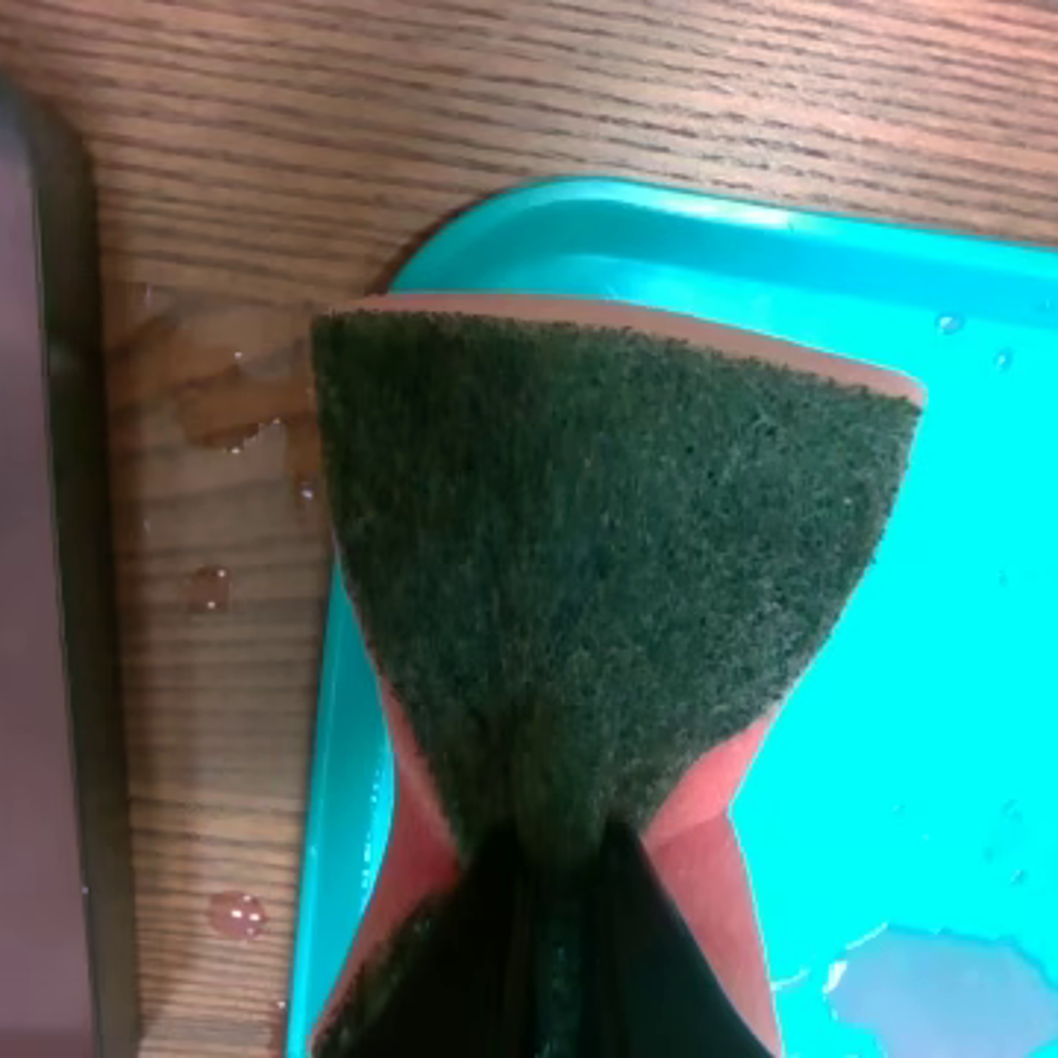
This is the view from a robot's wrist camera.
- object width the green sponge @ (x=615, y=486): 47 mm
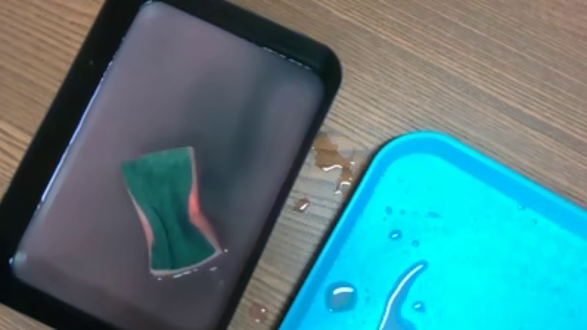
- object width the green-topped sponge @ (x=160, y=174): 45 mm
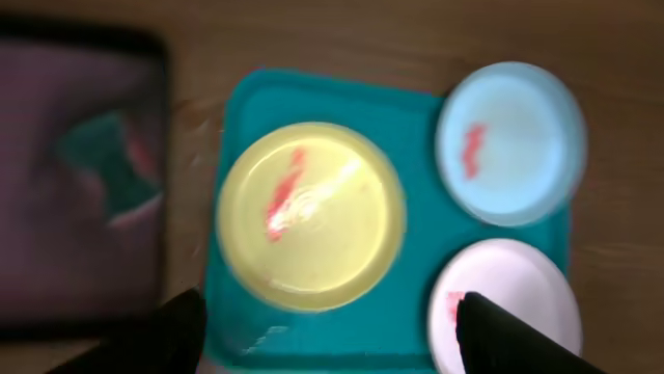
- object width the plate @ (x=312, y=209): 194 mm
